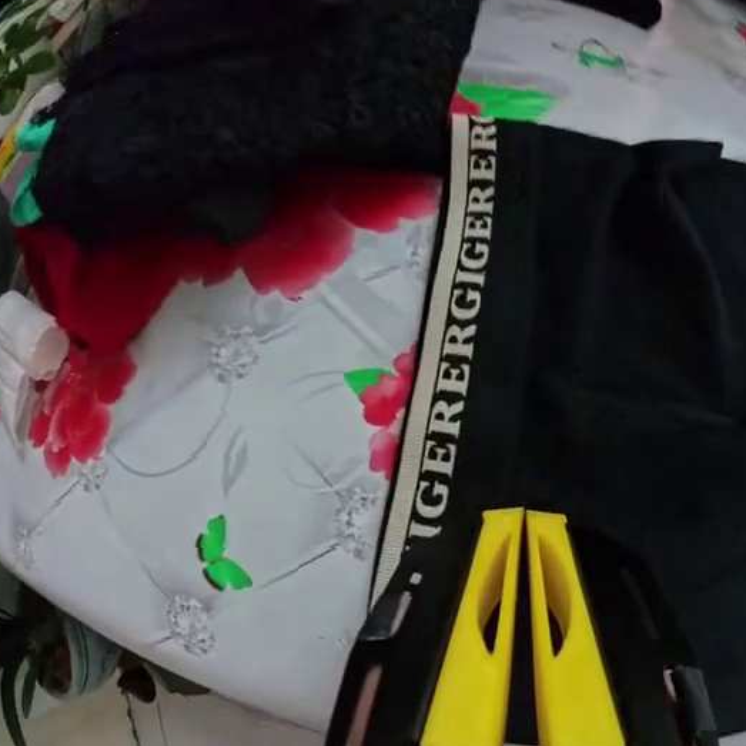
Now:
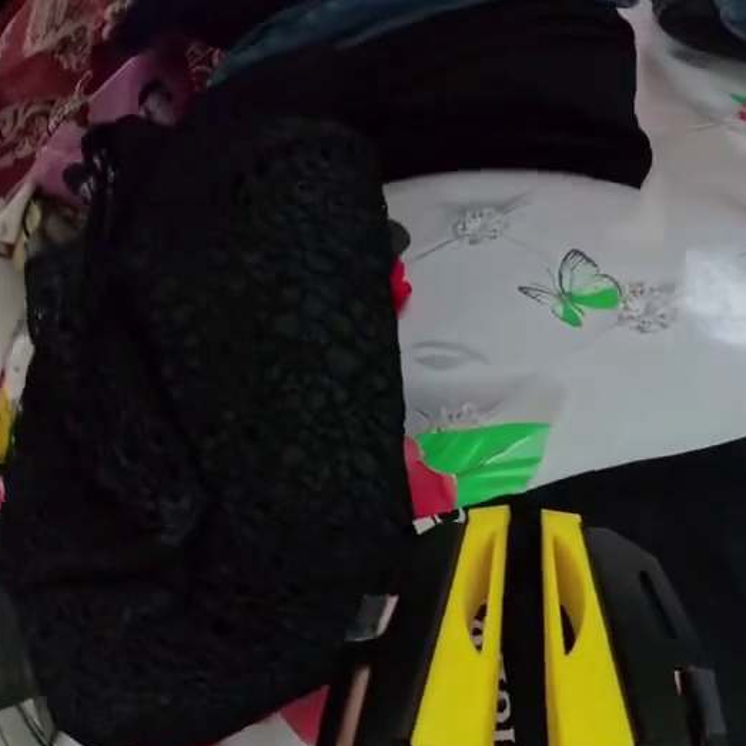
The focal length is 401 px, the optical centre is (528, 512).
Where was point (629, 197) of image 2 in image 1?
[636, 34]
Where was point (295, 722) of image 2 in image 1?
[253, 277]
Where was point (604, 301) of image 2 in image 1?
[607, 65]
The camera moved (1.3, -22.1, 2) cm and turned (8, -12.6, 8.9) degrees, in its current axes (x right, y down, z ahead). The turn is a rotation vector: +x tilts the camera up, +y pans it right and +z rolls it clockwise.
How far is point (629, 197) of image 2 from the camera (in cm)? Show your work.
Same point in image 1: (636, 34)
Lens distortion: too large to triangulate
Depth ≈ 22.0 cm
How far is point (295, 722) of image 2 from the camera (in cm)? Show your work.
Same point in image 1: (253, 277)
Lens distortion: too large to triangulate
Depth ≈ 20.9 cm
